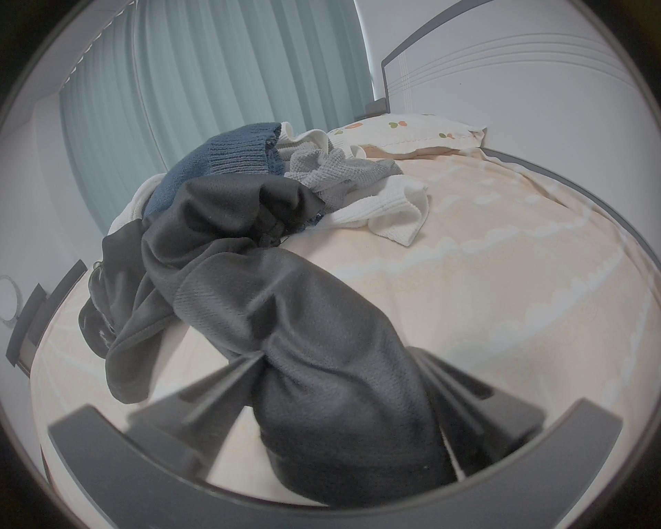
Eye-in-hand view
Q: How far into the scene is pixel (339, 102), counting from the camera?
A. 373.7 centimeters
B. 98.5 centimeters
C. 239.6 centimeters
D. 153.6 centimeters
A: B. 98.5 centimeters
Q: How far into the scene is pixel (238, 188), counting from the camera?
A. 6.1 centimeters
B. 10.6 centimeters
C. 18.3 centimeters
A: B. 10.6 centimeters
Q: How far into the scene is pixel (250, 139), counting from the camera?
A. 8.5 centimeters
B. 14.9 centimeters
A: B. 14.9 centimeters
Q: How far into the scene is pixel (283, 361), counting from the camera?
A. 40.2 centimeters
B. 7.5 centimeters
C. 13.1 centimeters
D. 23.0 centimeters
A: B. 7.5 centimeters
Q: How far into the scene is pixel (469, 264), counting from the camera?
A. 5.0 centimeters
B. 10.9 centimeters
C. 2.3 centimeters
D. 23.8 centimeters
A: B. 10.9 centimeters
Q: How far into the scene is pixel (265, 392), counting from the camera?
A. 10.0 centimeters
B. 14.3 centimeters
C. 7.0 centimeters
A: C. 7.0 centimeters
